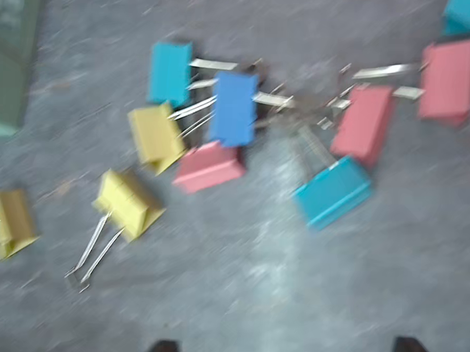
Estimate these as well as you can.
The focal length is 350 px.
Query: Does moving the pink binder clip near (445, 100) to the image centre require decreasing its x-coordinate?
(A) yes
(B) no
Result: (A) yes
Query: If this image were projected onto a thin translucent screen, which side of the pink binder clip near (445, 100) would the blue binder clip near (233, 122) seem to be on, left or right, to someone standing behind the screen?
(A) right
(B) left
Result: (A) right
